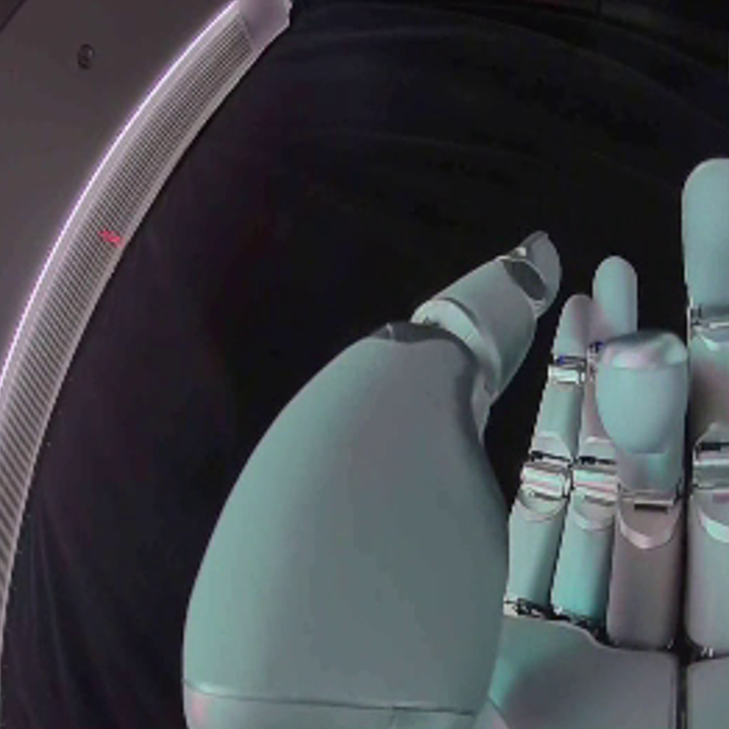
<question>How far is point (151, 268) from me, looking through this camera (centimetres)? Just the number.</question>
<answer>115.9</answer>
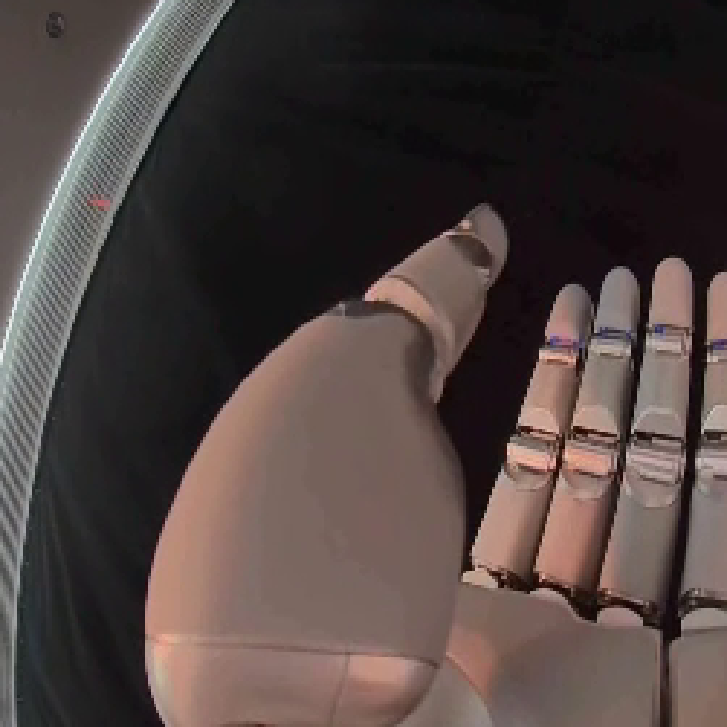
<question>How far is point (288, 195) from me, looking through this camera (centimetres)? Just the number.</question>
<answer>88.0</answer>
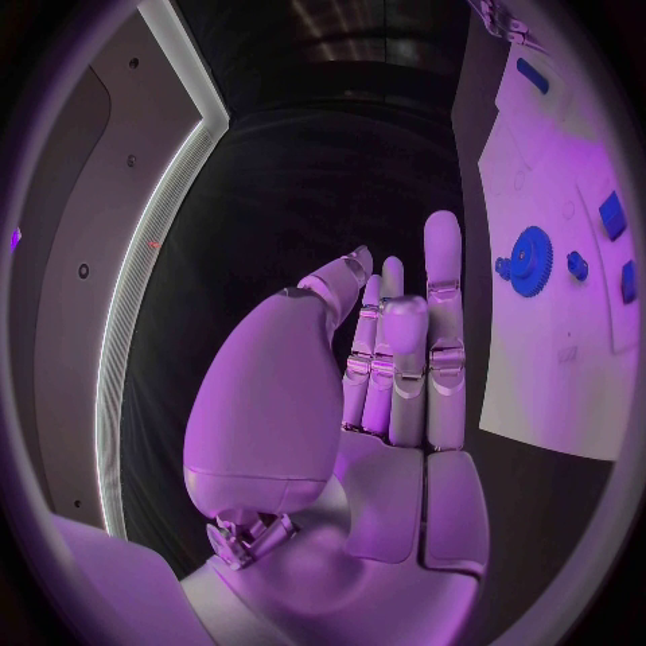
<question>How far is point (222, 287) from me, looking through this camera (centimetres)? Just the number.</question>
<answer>76.7</answer>
